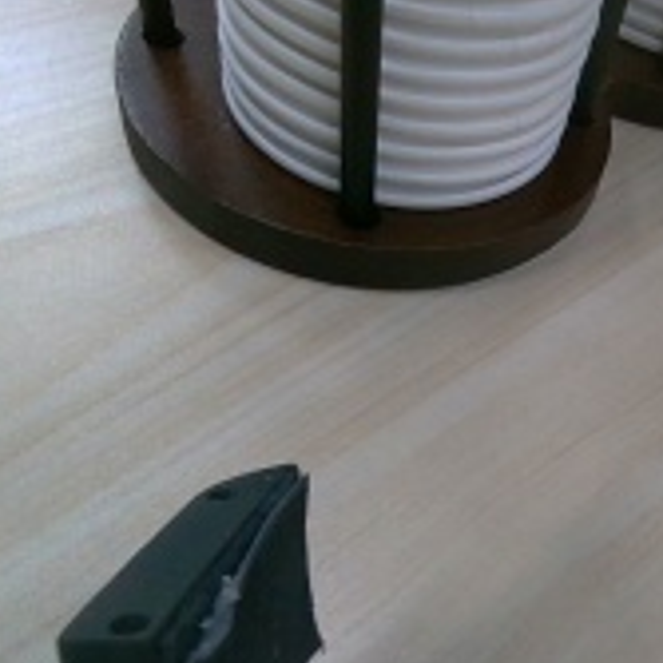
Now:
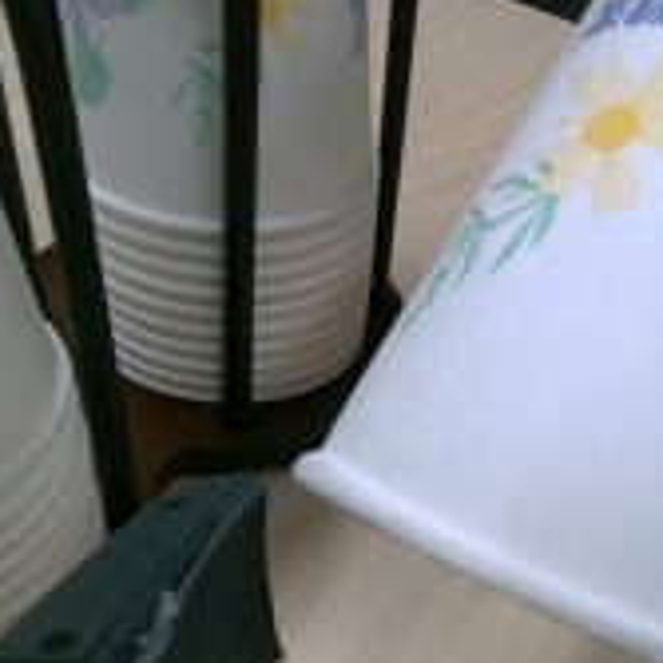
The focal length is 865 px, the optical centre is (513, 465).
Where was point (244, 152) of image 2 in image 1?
out of view
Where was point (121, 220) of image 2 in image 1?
out of view
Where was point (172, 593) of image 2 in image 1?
on the gripper
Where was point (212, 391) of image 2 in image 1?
[660, 37]
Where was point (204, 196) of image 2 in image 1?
out of view
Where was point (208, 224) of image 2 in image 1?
out of view
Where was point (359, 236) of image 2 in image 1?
out of view
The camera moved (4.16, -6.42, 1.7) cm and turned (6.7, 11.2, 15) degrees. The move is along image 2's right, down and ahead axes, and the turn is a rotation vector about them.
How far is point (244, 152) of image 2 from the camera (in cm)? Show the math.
In image 1: out of view, so can't triangulate
Depth by eye ≈ 16.2 cm
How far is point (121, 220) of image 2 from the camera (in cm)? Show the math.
In image 1: out of view, so can't triangulate
Depth by eye ≈ 18.2 cm
